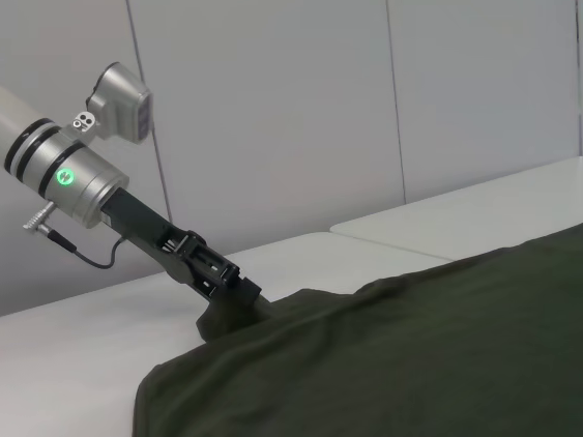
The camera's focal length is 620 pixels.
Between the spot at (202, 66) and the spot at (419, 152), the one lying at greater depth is the spot at (419, 152).
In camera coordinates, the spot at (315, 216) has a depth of 99.3 centimetres.
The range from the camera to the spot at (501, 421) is 36.9 centimetres.
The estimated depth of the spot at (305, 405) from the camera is 41.9 centimetres.
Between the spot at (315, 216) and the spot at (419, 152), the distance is 22.5 centimetres.
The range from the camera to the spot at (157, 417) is 43.3 centimetres.
